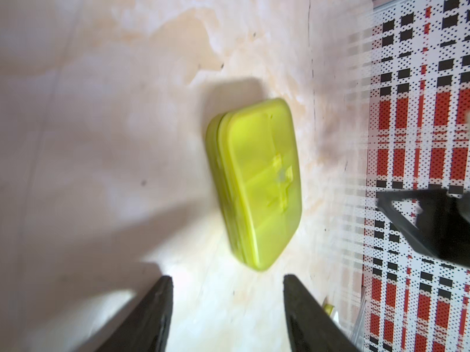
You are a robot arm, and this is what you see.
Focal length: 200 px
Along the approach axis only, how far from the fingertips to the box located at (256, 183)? Something like 38 millimeters.
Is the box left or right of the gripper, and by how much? About 18 millimeters right, I think.
